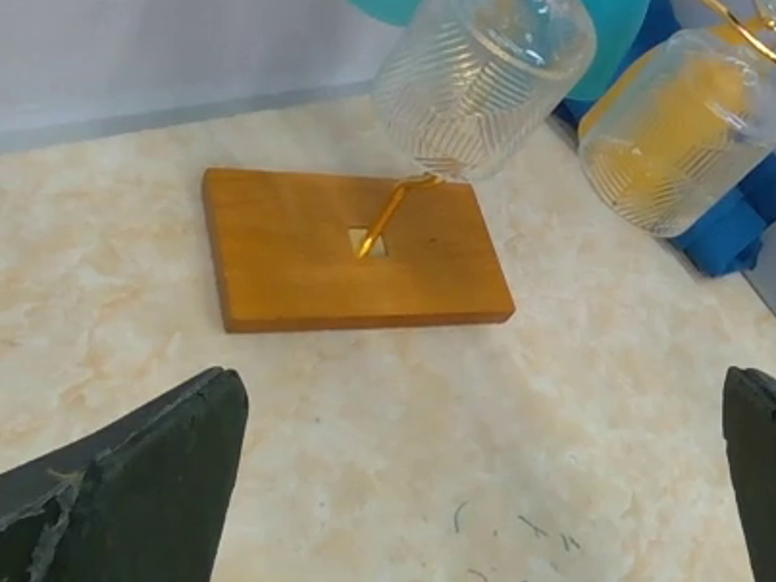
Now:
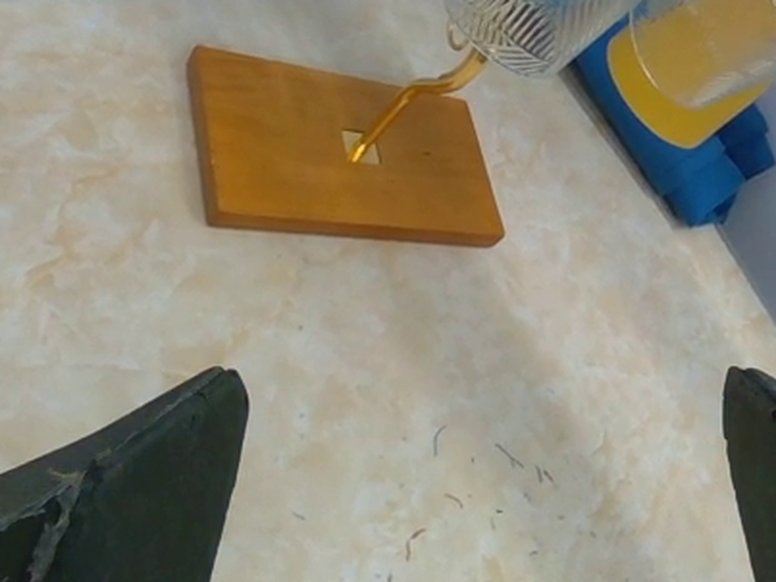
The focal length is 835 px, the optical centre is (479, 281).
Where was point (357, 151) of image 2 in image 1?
[363, 246]
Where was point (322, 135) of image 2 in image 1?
[328, 236]
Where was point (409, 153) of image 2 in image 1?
[415, 241]
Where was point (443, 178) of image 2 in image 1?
[451, 261]
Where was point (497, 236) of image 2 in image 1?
[508, 311]
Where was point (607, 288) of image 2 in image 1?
[628, 348]
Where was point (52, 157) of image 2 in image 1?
[81, 286]
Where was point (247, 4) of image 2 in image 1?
[256, 121]
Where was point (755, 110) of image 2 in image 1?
[771, 154]
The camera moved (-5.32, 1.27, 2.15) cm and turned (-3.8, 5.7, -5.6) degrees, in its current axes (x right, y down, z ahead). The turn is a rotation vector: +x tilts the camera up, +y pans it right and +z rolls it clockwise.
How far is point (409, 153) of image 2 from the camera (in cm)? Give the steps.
Same point in image 1: (415, 241)
Lens distortion: small
With the camera's turn undone = (415, 241) rotated by (3.8, -5.7, 5.6) degrees = (337, 174)
Shift in x = 337 - 409 = -72 px
Pixels from centre = 337 - 479 = -142 px
Depth = (focal length · move right - pixels from centre · move ahead) / shift = (835 · (-5.32) - (-142) · 2.15) / (-72) = (-4442.2 - (-305.3)) / (-72) = -4136.9 / (-72) = 57.5 cm
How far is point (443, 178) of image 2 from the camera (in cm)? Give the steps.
Same point in image 1: (451, 261)
Lens distortion: small
With the camera's turn undone = (451, 261) rotated by (3.8, -5.7, 5.6) degrees = (372, 198)
Shift in x = 372 - 443 = -71 px
Pixels from centre = 372 - 479 = -107 px
Depth = (focal length · move right - pixels from centre · move ahead) / shift = (835 · (-5.32) - (-107) · 2.15) / (-71) = (-4442.2 - (-230.05)) / (-71) = -4212.15 / (-71) = 59.3 cm
